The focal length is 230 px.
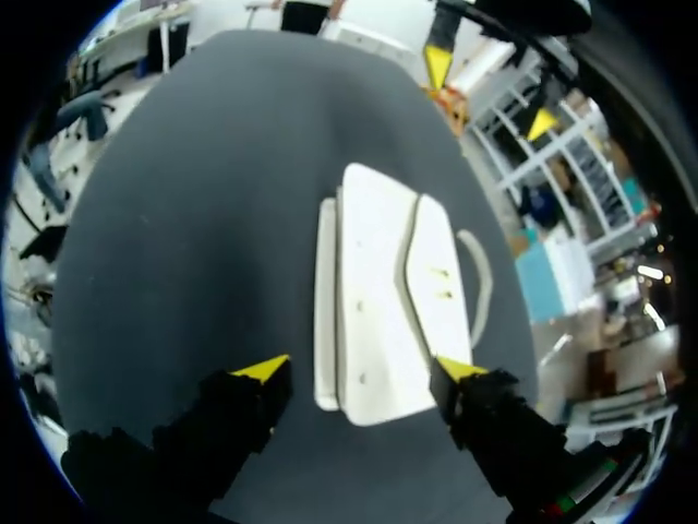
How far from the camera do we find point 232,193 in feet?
0.638

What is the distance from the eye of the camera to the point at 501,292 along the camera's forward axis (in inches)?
13.06

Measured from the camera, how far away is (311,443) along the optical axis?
149 mm

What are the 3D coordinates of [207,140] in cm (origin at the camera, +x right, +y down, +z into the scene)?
(-18.1, -15.7, 19.9)

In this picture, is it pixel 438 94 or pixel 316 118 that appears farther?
pixel 438 94

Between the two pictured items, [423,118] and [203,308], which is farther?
[423,118]

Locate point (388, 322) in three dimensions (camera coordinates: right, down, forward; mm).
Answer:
(19, 34, 155)

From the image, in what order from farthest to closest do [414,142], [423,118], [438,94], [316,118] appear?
[438,94] → [423,118] → [414,142] → [316,118]

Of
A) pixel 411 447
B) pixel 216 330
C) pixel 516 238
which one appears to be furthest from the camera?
pixel 516 238

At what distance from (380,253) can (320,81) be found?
0.409 metres

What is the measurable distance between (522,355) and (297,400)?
1.206 ft

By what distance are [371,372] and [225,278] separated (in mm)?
135

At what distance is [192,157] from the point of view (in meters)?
0.184

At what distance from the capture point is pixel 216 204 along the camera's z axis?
0.183 m

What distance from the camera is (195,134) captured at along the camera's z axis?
0.633 feet

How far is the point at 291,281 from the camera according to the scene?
7.62 inches

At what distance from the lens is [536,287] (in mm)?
1314

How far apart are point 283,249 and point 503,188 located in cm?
307.3

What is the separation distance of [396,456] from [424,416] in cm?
5.2

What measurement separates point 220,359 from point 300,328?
0.072 m

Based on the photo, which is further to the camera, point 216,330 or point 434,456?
point 434,456

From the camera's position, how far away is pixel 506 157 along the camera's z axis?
9.053ft

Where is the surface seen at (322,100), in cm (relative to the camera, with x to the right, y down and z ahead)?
(-6.5, -28.9, 31.1)
